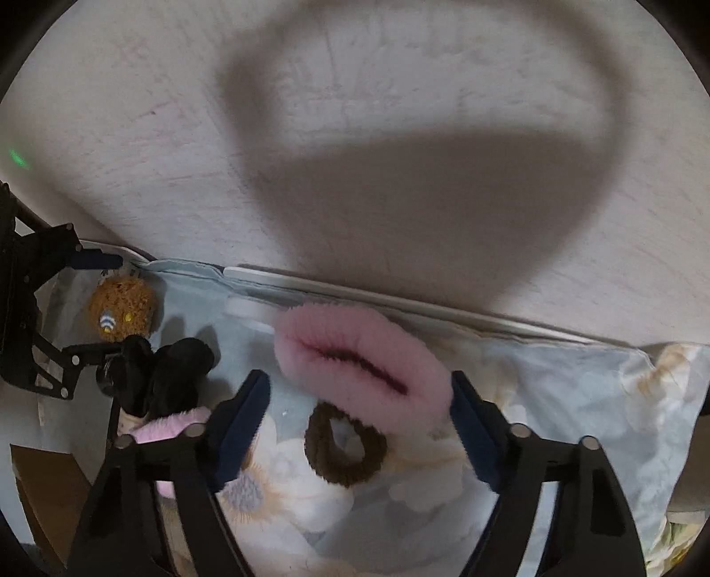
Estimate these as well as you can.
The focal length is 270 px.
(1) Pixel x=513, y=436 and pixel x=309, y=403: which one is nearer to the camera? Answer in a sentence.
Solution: Pretty sure it's pixel x=513, y=436.
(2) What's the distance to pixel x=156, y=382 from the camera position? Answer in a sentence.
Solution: Pixel x=156, y=382 sits about 0.128 metres away.
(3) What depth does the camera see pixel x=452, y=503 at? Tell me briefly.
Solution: Maybe 0.104 metres.
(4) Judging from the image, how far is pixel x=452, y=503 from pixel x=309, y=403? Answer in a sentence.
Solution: The distance is about 0.095 metres.
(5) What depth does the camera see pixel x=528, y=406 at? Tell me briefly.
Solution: Depth: 0.111 metres.
